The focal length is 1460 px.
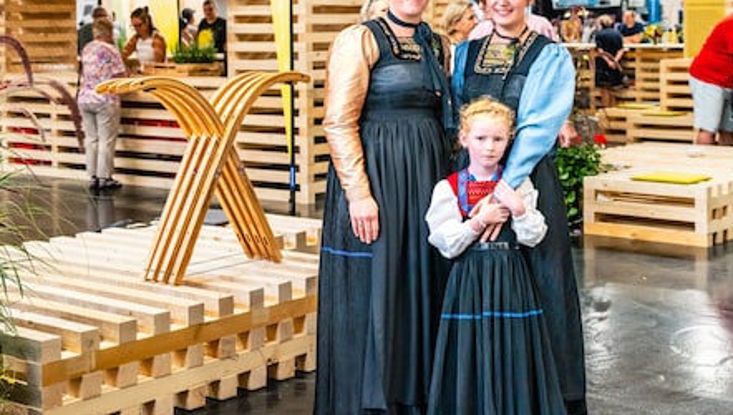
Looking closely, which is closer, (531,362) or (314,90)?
(531,362)

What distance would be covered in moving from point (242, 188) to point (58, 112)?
793 cm

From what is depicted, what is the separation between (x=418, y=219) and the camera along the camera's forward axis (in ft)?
15.0

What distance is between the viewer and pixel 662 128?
15.0 m

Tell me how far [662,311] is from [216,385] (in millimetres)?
2557

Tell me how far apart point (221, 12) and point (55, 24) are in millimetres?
11183

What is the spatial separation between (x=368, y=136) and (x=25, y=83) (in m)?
1.11

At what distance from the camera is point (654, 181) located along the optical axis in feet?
30.4

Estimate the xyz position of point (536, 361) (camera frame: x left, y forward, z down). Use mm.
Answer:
(-517, 4419, 467)

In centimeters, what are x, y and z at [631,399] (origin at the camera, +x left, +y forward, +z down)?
(-100, 548, 73)

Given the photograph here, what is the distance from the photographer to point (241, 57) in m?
12.1

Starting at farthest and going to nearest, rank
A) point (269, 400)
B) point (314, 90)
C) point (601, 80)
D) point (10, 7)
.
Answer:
point (601, 80) > point (10, 7) > point (314, 90) > point (269, 400)

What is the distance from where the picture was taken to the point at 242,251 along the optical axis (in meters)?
6.51

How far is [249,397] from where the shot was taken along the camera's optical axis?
561cm

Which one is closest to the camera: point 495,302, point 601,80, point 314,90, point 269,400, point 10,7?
point 495,302

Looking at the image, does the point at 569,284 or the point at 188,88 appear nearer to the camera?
the point at 569,284

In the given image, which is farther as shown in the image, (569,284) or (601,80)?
(601,80)

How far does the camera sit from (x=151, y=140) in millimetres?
12905

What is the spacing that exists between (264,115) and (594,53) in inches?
221

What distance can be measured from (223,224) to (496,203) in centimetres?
400

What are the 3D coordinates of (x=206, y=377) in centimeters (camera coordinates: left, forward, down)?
(60, 548, 64)

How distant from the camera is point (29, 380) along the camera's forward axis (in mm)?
4815

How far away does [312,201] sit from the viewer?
37.9ft
